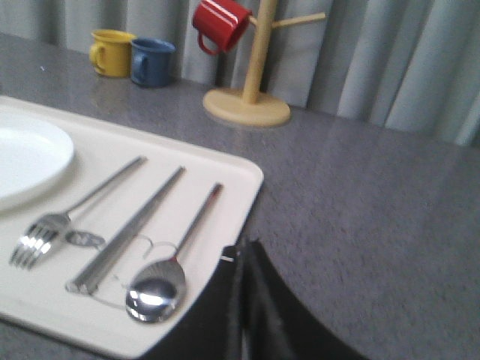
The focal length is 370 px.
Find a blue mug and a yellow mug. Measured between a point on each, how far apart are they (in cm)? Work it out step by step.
Blue mug: pixel (152, 52), depth ~ 60.2 cm
Yellow mug: pixel (110, 50), depth ~ 62.4 cm
Gap in the image plane ~ 7.6 cm
Depth gap = 62.4 - 60.2 = 2.2 cm
Straight-line distance = sqrt(gap in the image plane**2 + depth gap**2) = sqrt(7.6**2 + 2.2**2) = 7.9 cm
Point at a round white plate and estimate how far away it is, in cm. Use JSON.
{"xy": [35, 148], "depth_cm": 38.1}
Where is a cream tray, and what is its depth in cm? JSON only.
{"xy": [94, 322], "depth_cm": 22.8}
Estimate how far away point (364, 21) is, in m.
0.597
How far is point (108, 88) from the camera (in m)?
0.585
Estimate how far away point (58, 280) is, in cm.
25.2
